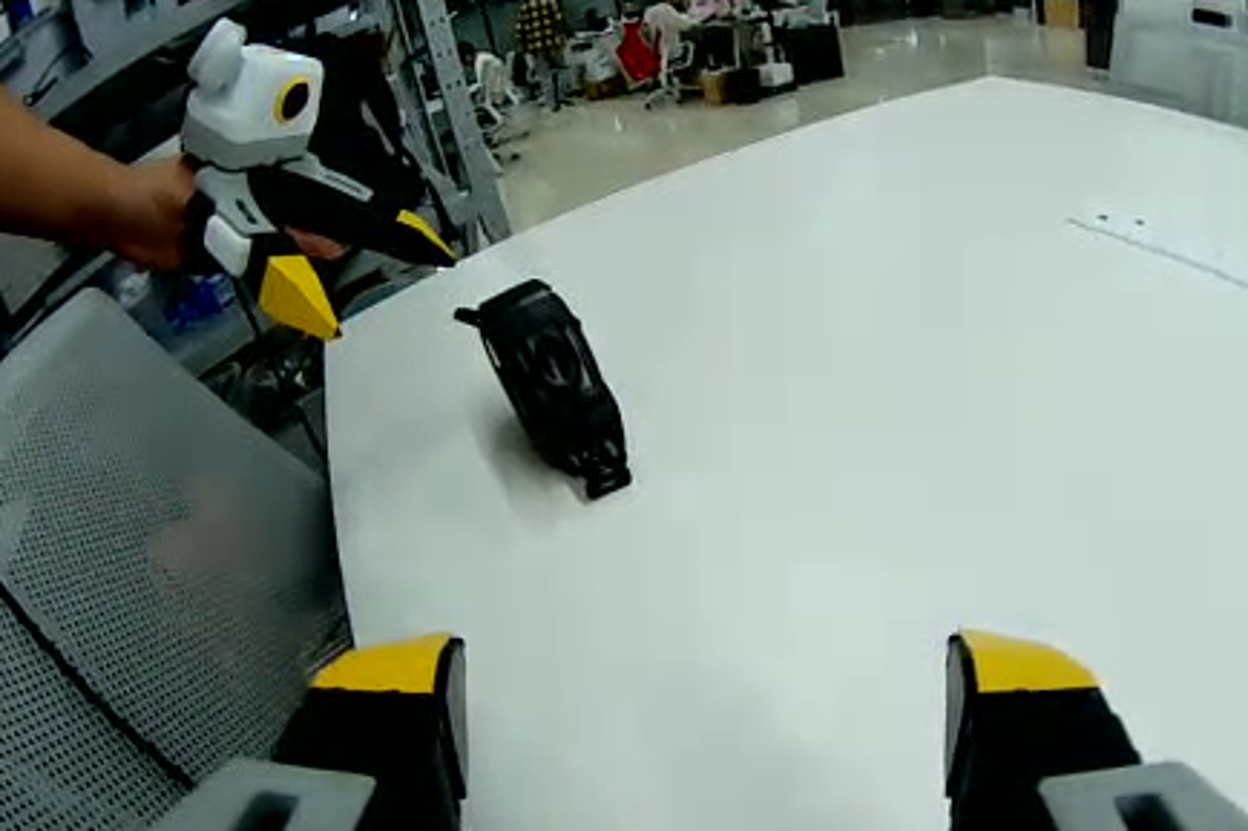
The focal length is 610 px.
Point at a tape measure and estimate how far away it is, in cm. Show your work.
Pixel: (553, 380)
Edges: (501, 293), (619, 487)
Apparent size = √((619 - 501)² + (487 - 293)²) = 227 px
Physical size ≈ 11.4 cm
Depth = focal length · physical size / apparent size = 610 · 11.4 / 227 = 30.6 cm
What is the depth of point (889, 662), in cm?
19.2
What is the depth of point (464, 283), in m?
0.563
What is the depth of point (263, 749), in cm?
14.9
